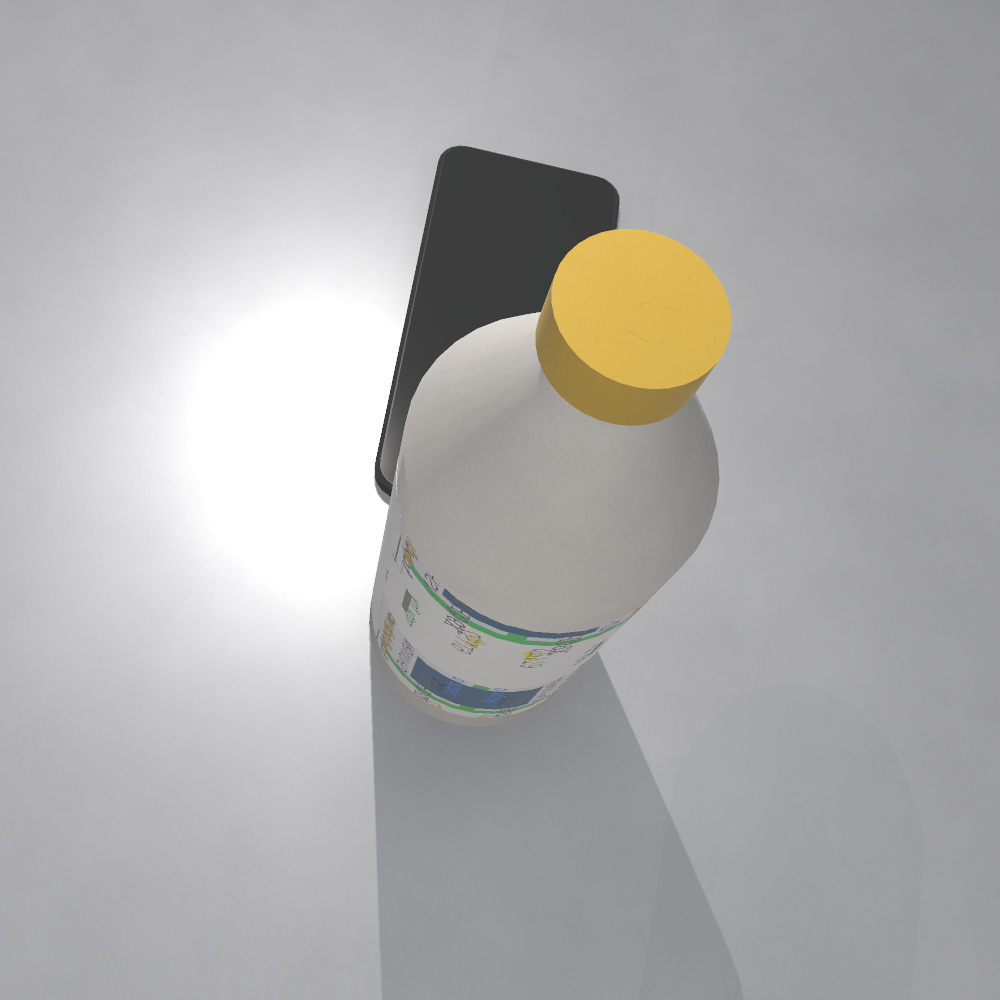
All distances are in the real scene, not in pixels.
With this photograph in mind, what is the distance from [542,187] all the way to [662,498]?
9.18 inches

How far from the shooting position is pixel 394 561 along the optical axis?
25.3 cm

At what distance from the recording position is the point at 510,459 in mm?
194

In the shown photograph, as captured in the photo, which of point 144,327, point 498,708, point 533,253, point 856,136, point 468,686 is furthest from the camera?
point 856,136

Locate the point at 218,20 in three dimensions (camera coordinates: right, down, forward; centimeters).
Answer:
(-11.0, -18.7, 41.6)

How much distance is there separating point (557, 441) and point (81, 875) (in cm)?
20.1

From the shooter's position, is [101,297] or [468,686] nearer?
[468,686]

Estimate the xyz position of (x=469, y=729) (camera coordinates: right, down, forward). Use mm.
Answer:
(-9, 71, 328)

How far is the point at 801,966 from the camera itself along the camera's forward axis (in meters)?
0.317

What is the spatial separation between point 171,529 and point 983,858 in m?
0.278

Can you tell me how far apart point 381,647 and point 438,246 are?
0.498 feet

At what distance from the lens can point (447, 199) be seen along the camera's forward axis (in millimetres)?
391

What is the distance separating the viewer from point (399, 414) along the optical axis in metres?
0.355

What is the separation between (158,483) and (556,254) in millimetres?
163

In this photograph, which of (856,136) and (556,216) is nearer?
(556,216)

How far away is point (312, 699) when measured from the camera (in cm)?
32.3

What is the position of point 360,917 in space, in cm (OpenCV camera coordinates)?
(-4.0, 11.9, 30.2)

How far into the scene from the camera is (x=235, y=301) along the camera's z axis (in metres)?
0.370

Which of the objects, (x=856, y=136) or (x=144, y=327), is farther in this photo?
(x=856, y=136)

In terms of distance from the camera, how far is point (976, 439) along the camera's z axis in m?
0.400

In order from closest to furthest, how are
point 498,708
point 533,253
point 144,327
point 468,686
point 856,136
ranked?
point 468,686 → point 498,708 → point 144,327 → point 533,253 → point 856,136

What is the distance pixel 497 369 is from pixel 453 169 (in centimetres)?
22.4

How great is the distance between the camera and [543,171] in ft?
1.324
